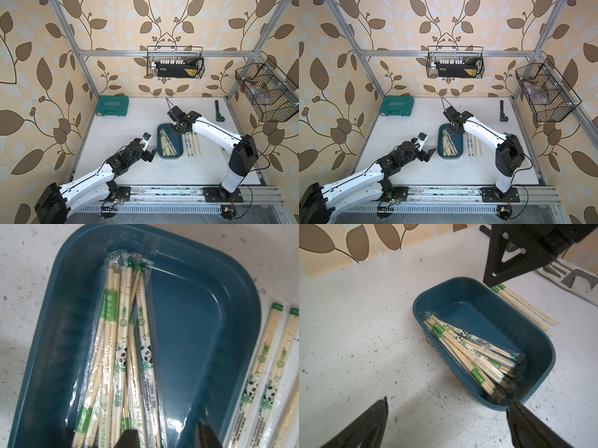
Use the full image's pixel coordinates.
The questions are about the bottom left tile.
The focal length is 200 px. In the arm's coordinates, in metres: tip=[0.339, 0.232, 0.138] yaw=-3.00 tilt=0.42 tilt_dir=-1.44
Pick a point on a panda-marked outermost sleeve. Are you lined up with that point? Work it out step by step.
Panda-marked outermost sleeve: at (147, 354)
Spot straight below the gripper: (164, 370)
Gap right in the picture: about -0.019 m
Gap up in the picture: about 0.018 m
Picture right, in the arm's axes = (cos(yaw), sin(yaw)) = (cos(-3.00), sin(-3.00)) = (-0.990, -0.141)
Picture up, in the arm's axes = (-sin(yaw), cos(yaw)) = (0.141, -0.990)
Move = gap right * picture right + gap up * picture up = -0.019 * (-0.990, -0.141) + 0.018 * (0.141, -0.990) = (0.021, -0.015) m
Target = tip + move = (0.339, 0.232) + (0.021, -0.015) = (0.360, 0.217) m
Distance to move = sqrt(0.021^2 + (-0.015)^2) = 0.026 m
Lined up (within 0.02 m)? 0.026 >= 0.02, so no
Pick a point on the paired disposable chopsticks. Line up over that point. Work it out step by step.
Paired disposable chopsticks: at (118, 352)
Spot straight below the gripper: (164, 370)
Gap right in the picture: about -0.048 m
Gap up in the picture: about 0.021 m
Picture right, in the arm's axes = (cos(yaw), sin(yaw)) = (cos(-3.00), sin(-3.00)) = (-0.990, -0.141)
Picture up, in the arm's axes = (-sin(yaw), cos(yaw)) = (0.141, -0.990)
Move = gap right * picture right + gap up * picture up = -0.048 * (-0.990, -0.141) + 0.021 * (0.141, -0.990) = (0.050, -0.014) m
Target = tip + move = (0.339, 0.232) + (0.050, -0.014) = (0.389, 0.218) m
Distance to move = sqrt(0.050^2 + (-0.014)^2) = 0.052 m
Lined up to begin with (within 0.02 m)? 0.052 >= 0.02, so no
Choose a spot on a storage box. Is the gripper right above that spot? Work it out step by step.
Storage box: at (183, 337)
Spot straight below the gripper: (164, 370)
Gap right in the picture: about 0.021 m
Gap up in the picture: about 0.034 m
Picture right, in the arm's axes = (cos(yaw), sin(yaw)) = (cos(-3.00), sin(-3.00)) = (-0.990, -0.141)
Picture up, in the arm's axes = (-sin(yaw), cos(yaw)) = (0.141, -0.990)
Move = gap right * picture right + gap up * picture up = 0.021 * (-0.990, -0.141) + 0.034 * (0.141, -0.990) = (-0.016, -0.037) m
Target = tip + move = (0.339, 0.232) + (-0.016, -0.037) = (0.323, 0.195) m
Distance to move = sqrt((-0.016)^2 + (-0.037)^2) = 0.040 m
Lined up (within 0.02 m)? 0.040 >= 0.02, so no
